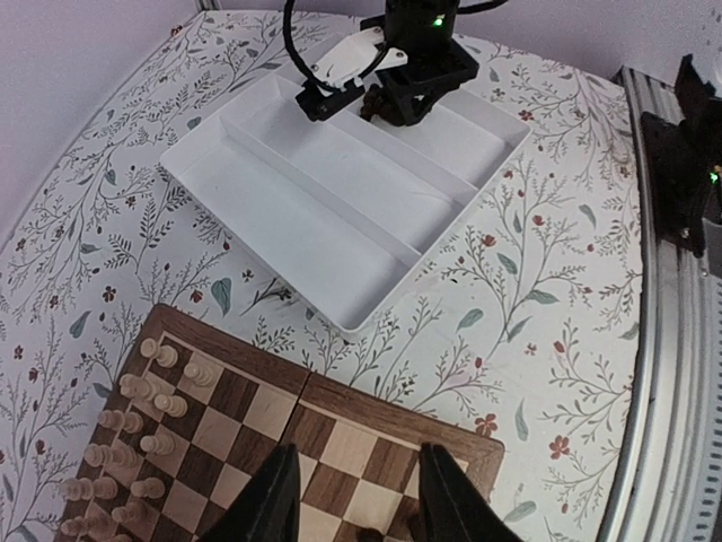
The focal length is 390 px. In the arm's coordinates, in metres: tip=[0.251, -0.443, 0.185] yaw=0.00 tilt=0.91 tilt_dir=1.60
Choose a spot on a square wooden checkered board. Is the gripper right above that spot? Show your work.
Square wooden checkered board: pixel (357, 440)
Spot straight below the gripper: (369, 451)
Error right in the picture ~ -0.008 m
Error up in the picture ~ 0.007 m
Picture right, in the arm's axes = (cos(yaw), sin(yaw)) = (cos(0.00), sin(0.00)) = (1.000, 0.000)
Picture up, in the arm's axes = (-sin(yaw), cos(yaw)) = (0.000, 1.000)
Move = error right * picture right + error up * picture up = -0.008 * (1.000, 0.000) + 0.007 * (0.000, 1.000) = (-0.008, 0.007) m
Target = tip + move = (0.251, -0.443) + (-0.008, 0.007) = (0.243, -0.436) m
Length of the move = sqrt((-0.008)**2 + 0.007**2) = 0.011 m
Lined up (within 0.02 m)? 0.011 < 0.02, so yes
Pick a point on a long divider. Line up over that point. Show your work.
Long divider: pixel (407, 254)
Spot straight below the gripper: (369, 451)
Error right in the picture ~ 0.032 m
Error up in the picture ~ 0.146 m
Picture right, in the arm's axes = (cos(yaw), sin(yaw)) = (cos(0.00), sin(0.00)) = (1.000, 0.000)
Picture up, in the arm's axes = (-sin(yaw), cos(yaw)) = (0.000, 1.000)
Move = error right * picture right + error up * picture up = 0.032 * (1.000, 0.000) + 0.146 * (0.000, 1.000) = (0.032, 0.146) m
Target = tip + move = (0.251, -0.443) + (0.032, 0.146) = (0.283, -0.297) m
Length of the move = sqrt(0.032**2 + 0.146**2) = 0.149 m
Lined up to begin with (within 0.02 m)? 0.149 >= 0.02, so no
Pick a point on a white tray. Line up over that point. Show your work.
White tray: pixel (340, 202)
Spot straight below the gripper: (369, 451)
Error right in the picture ~ -0.022 m
Error up in the picture ~ 0.196 m
Picture right, in the arm's axes = (cos(yaw), sin(yaw)) = (cos(0.00), sin(0.00)) = (1.000, 0.000)
Picture up, in the arm's axes = (-sin(yaw), cos(yaw)) = (0.000, 1.000)
Move = error right * picture right + error up * picture up = -0.022 * (1.000, 0.000) + 0.196 * (0.000, 1.000) = (-0.022, 0.196) m
Target = tip + move = (0.251, -0.443) + (-0.022, 0.196) = (0.229, -0.247) m
Length of the move = sqrt((-0.022)**2 + 0.196**2) = 0.197 m
Lined up to begin with (within 0.02 m)? 0.197 >= 0.02, so no
